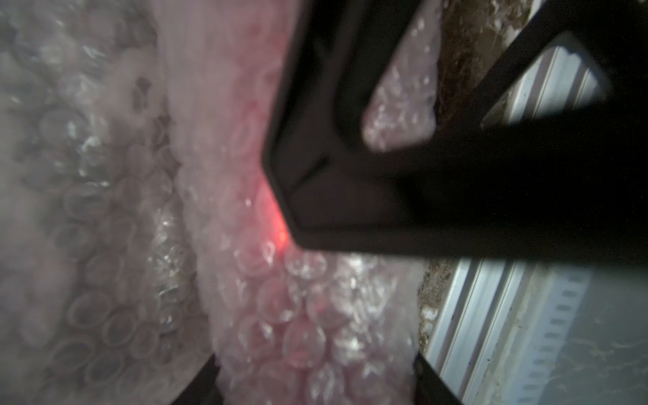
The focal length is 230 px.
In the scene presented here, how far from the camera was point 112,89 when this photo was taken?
0.266 ft

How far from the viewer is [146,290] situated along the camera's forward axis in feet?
0.316

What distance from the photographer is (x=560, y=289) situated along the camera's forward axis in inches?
6.55

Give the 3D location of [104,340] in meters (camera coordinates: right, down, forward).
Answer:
(-0.090, 0.055, 0.096)

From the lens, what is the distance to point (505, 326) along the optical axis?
16.0 cm

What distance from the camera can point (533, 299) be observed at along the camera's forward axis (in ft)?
0.527

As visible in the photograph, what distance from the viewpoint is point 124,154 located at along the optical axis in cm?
8.6

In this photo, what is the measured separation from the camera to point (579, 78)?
13.7 cm

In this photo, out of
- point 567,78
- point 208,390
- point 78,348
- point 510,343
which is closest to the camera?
point 208,390

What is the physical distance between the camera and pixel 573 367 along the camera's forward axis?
0.190 metres

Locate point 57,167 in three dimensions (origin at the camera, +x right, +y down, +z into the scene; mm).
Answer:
(-93, -12, 81)

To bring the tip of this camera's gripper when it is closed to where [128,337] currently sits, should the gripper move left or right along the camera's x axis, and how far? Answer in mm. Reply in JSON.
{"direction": "left", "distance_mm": 82}

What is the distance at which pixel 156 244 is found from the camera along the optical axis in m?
0.094

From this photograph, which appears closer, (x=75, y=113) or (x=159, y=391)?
(x=75, y=113)

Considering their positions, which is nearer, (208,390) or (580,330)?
(208,390)

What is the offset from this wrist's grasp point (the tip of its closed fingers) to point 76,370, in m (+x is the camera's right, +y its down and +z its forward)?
(-0.101, 0.016, 0.000)

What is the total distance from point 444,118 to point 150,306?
6.39 inches

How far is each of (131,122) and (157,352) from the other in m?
0.094

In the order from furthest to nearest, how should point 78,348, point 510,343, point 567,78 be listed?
point 510,343
point 567,78
point 78,348

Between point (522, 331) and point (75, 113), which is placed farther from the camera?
point (522, 331)

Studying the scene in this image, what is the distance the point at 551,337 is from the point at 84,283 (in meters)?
0.294

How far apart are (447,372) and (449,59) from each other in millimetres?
184

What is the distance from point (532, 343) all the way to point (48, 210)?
291 mm

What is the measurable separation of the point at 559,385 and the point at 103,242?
33.1 centimetres

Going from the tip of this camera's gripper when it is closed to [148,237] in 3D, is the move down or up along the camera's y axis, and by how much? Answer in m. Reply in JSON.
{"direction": "up", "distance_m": 0.037}

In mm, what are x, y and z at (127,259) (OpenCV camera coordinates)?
(-77, 22, 92)

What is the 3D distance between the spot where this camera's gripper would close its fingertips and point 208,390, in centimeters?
4.6
